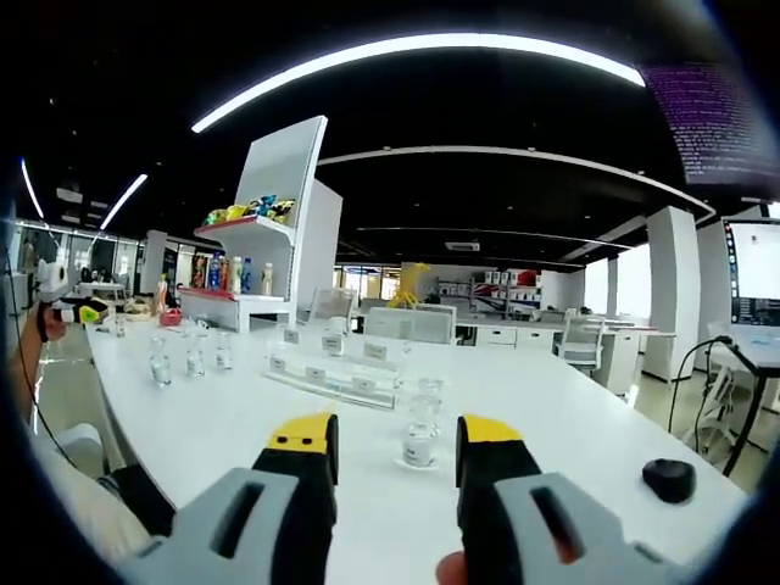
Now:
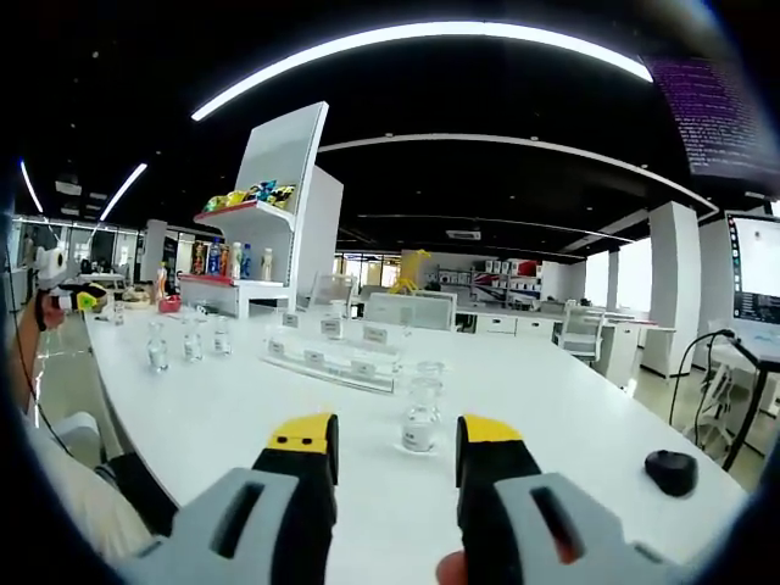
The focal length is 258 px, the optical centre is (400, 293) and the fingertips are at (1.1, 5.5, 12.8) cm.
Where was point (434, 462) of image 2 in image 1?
[435, 476]
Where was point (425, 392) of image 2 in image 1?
[425, 410]
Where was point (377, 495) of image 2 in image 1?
[379, 508]
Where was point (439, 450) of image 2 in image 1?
[439, 464]
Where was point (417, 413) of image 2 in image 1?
[417, 430]
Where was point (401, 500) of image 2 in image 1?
[403, 512]
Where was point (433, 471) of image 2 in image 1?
[434, 484]
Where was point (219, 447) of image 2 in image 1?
[221, 460]
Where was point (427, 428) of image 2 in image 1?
[427, 444]
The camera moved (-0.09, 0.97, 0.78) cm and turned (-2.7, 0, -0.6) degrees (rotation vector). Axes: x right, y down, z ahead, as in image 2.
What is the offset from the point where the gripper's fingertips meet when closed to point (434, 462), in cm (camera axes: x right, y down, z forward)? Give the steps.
Same point in image 1: (435, 476)
Lens distortion: too large to triangulate
Depth by eye ≈ 25.5 cm
Right of the camera ≈ 4.0 cm
Down from the camera ≈ 20.0 cm
From the fingertips = (right, down, depth) - fingertips = (4.0, 20.0, 25.5) - (1.1, 5.5, 12.8) = (2.9, 14.5, 12.7) cm
Between the fingers? no
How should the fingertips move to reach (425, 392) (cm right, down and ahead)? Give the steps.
Same point in image 1: (425, 410)
Lens distortion: small
Without the rotation = (425, 410) rotated by (2.7, 0, 0.6) degrees = (423, 396)
Disparity in y = 396 - 392 = 4 px, too small to triangulate
Depth by eye ≈ 28.4 cm
Right of the camera ≈ 2.9 cm
Down from the camera ≈ 11.5 cm
From the fingertips = (right, down, depth) - fingertips = (2.9, 11.5, 28.4) - (1.1, 5.5, 12.8) = (1.8, 6.0, 15.6) cm
Between the fingers? no
